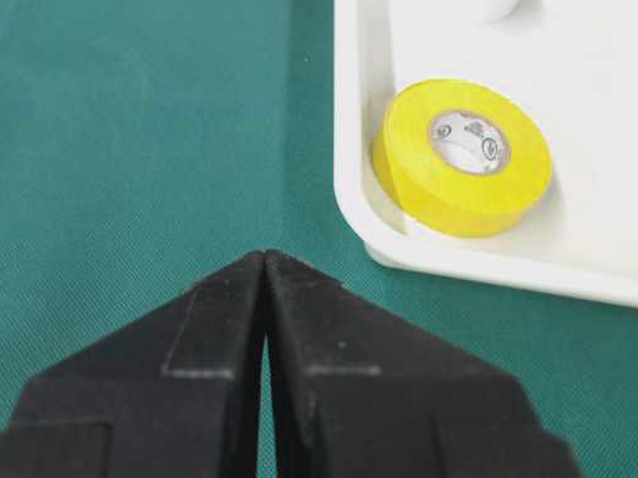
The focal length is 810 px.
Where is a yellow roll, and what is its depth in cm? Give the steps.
Pixel: (462, 157)
Edge pixels: (385, 121), (539, 198)
Apparent size = √((539 − 385)² + (198 − 121)²) = 172 px
Actual size ≈ 7.0 cm
Depth = focal length × actual size ÷ apparent size = 810 × 7.0 ÷ 172 = 33.0 cm
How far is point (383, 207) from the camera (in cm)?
34.4
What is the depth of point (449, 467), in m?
0.08
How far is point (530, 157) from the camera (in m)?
0.34
